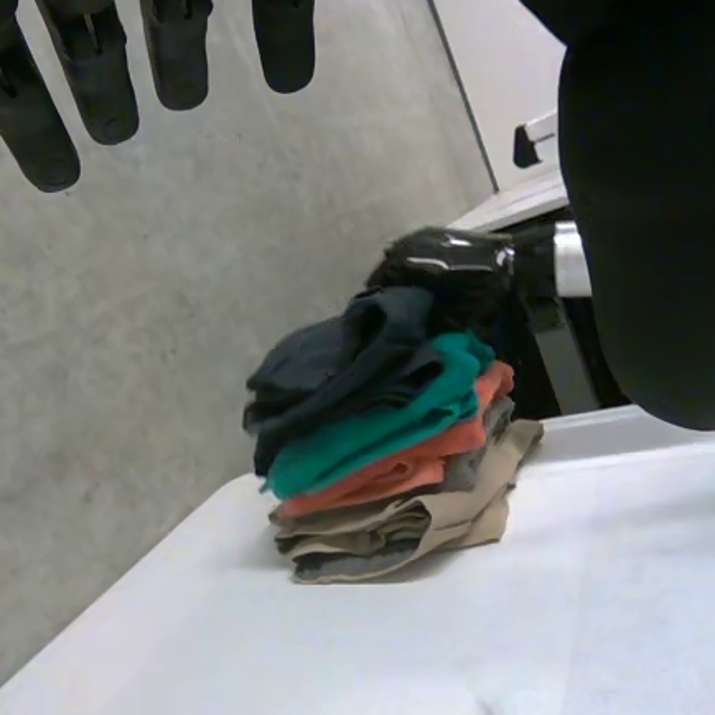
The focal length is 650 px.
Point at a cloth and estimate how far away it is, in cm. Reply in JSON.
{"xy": [355, 546], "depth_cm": 57.6}
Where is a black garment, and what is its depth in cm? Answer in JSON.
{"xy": [364, 359], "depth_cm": 53.7}
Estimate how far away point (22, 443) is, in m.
0.719
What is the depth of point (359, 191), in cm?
159.2
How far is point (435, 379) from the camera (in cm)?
53.5
